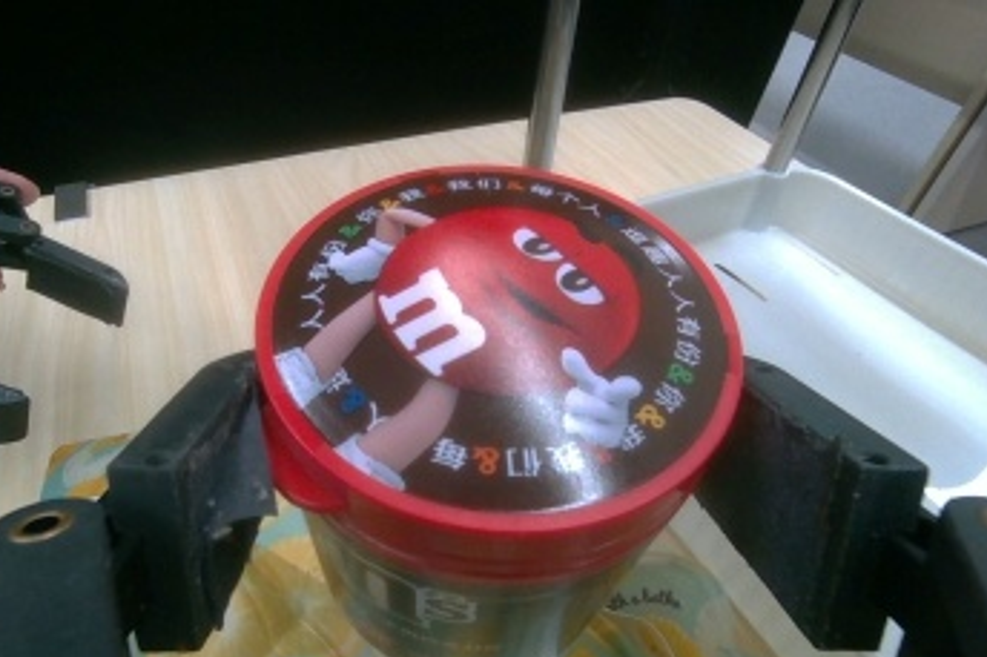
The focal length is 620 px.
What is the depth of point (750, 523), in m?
0.086
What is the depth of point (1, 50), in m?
0.664
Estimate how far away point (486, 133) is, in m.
0.523
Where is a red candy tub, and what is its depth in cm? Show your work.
Location: (500, 368)
Edge pixels: (285, 253), (652, 539)
Span in pixels = √((652 - 285)² + (539 - 253)²) = 465 px
Actual span ≈ 6.4 cm
Depth = focal length · actual span / span in pixels = 620 · 6.4 / 465 = 8.5 cm
